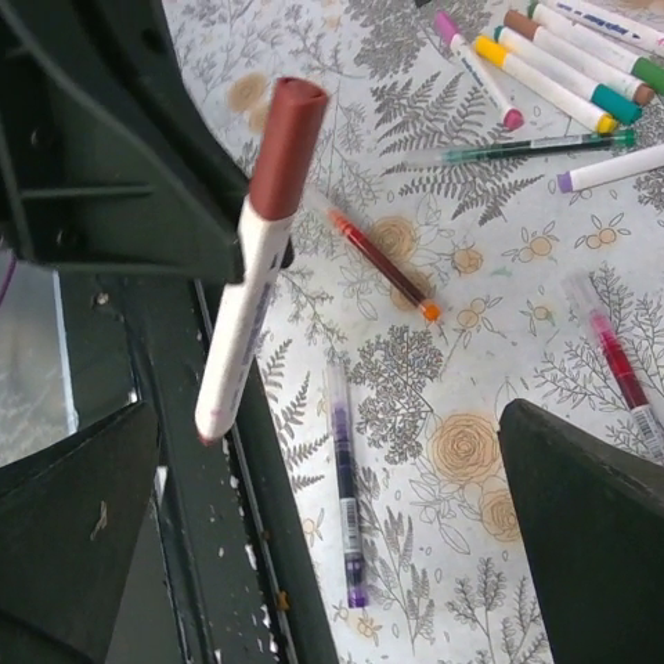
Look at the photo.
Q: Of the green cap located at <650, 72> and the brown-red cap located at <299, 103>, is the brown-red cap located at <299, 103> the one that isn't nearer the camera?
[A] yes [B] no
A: [B] no
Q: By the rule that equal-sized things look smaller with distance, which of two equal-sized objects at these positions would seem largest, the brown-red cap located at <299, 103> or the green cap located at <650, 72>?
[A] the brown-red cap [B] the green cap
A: [A] the brown-red cap
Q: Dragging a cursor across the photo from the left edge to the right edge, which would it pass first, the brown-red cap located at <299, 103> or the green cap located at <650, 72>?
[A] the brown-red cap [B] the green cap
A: [A] the brown-red cap
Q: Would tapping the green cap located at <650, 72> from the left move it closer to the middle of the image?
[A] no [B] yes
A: [A] no
